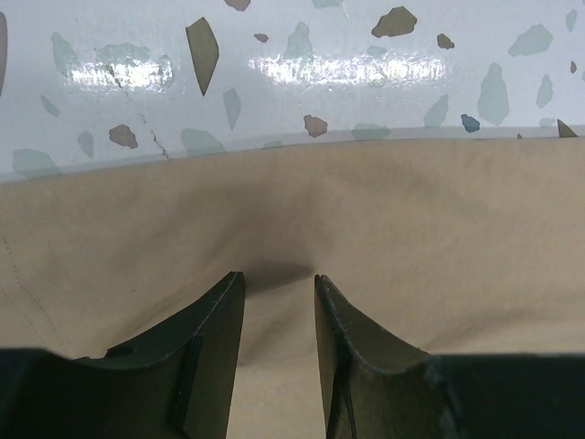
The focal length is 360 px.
1. Determine the distance from the surface at (465, 262) to the surface at (473, 283).
Approximately 1.4 cm
2. The surface at (407, 280): more than 9 cm from the lens or not?
Yes
3. Please tell me the depth of the surface at (556, 142) as seen from the camera.
Approximately 16.7 cm
4. What's the depth to the surface at (402, 161)?
Approximately 16.3 cm
5. How far into the scene is the surface at (465, 262), counting from the camera?
Approximately 18.4 cm
